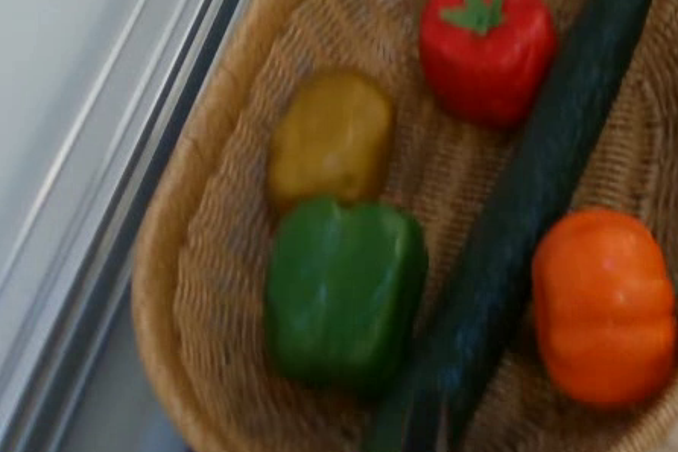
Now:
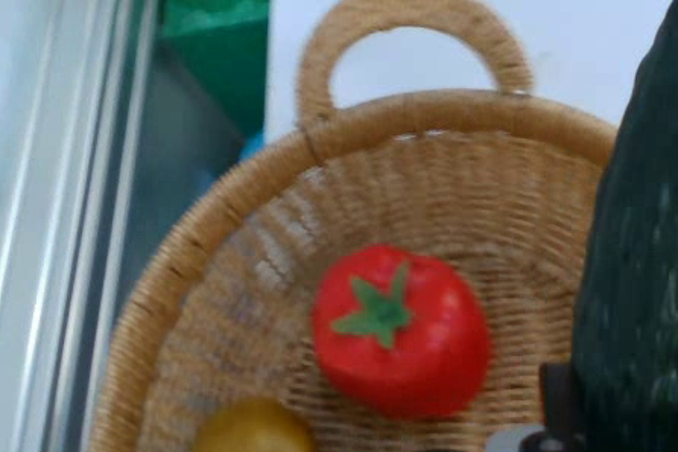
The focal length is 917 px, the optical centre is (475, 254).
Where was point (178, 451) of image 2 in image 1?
[282, 97]
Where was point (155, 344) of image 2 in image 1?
[291, 5]
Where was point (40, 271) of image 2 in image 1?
out of view
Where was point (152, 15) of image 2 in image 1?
out of view
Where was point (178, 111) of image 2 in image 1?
out of view
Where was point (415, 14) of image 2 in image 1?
out of view
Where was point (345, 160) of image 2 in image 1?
out of view
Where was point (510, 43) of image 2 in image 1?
out of view
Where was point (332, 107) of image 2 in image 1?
out of view
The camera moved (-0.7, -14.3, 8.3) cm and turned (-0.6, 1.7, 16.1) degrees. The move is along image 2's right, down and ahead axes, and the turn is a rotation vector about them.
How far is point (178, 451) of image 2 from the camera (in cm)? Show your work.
In image 1: (282, 97)
Lens distortion: small
Corrected for the turn = (282, 97) rotated by (0.6, -1.7, -16.1) degrees = (216, 150)
Disparity in y = 150 - 451 = -301 px
Pixels from centre = 150 - 254 = -104 px
Depth = (focal length * move down - pixels from centre * move ahead) / disparity = (917 * (-14.3) - (-104) * 8.3) / (-301) = (-13113.1 - (-863.2)) / (-301) = -12249.9 / (-301) = 40.7 cm
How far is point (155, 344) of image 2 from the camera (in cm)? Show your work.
In image 1: (291, 5)
Lens distortion: small
Corrected for the turn = (291, 5) rotated by (0.6, -1.7, -16.1) degrees = (198, 58)
Disparity in y = 58 - 344 = -286 px
Pixels from centre = 58 - 254 = -196 px
Depth = (focal length * move down - pixels from centre * move ahead) / disparity = (917 * (-14.3) - (-196) * 8.3) / (-286) = (-13113.1 - (-1626.8)) / (-286) = -11486.3 / (-286) = 40.2 cm
